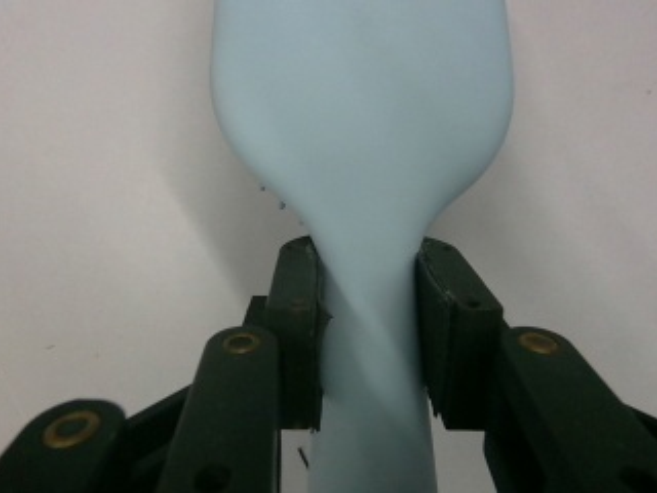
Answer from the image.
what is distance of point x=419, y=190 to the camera 8.1 centimetres
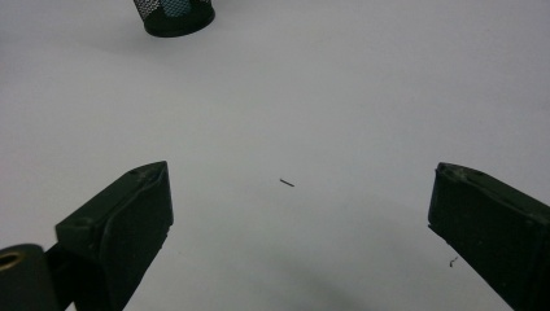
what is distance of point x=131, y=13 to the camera 35.6 centimetres
